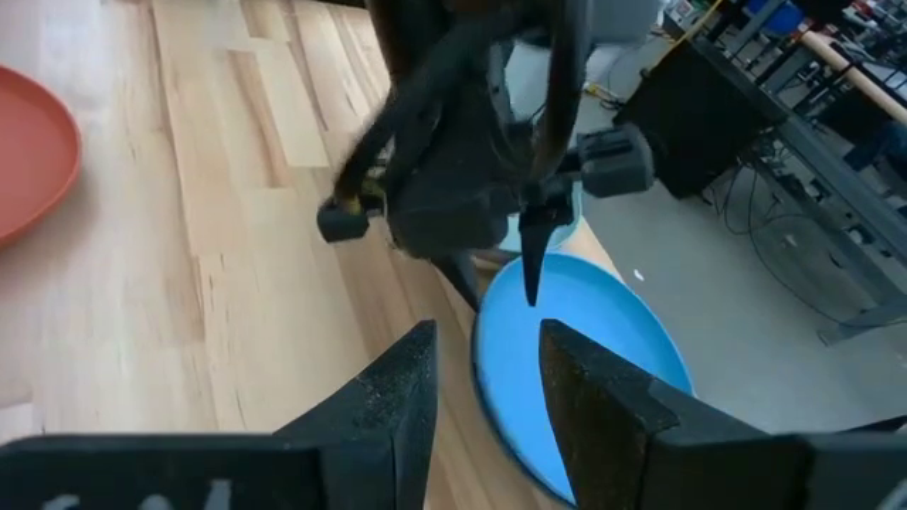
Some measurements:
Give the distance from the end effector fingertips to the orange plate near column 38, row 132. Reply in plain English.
My estimate: 16.8 in.
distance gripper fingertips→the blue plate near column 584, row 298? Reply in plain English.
It measures 12.4 in.
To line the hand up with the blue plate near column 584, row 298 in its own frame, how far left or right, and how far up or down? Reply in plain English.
The gripper should go 4.2 in right and 4.7 in down.
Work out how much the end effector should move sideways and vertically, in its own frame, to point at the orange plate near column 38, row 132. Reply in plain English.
Go 13.0 in left and 0.9 in up.
